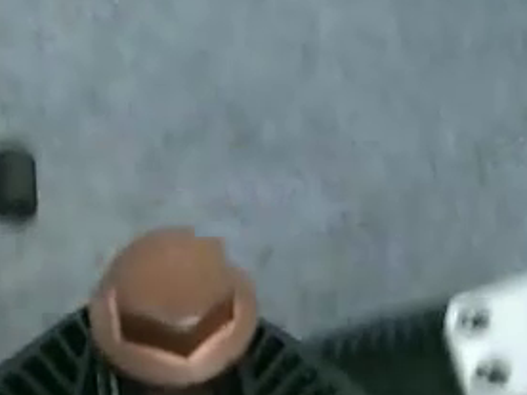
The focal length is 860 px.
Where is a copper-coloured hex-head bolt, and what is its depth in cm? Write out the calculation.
Position in the image: (172, 308)
Opposite edges: (130, 375), (256, 322)
Span in the image = √((256 − 130)² + (375 − 322)²) = 137 px
Physical span ≈ 1.7 cm
Distance from the camera = focal length × physical span / span in the image = 860 × 1.7 / 137 = 10.7 cm
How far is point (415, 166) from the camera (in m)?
0.47
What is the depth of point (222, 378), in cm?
10.7
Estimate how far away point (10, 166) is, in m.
0.36
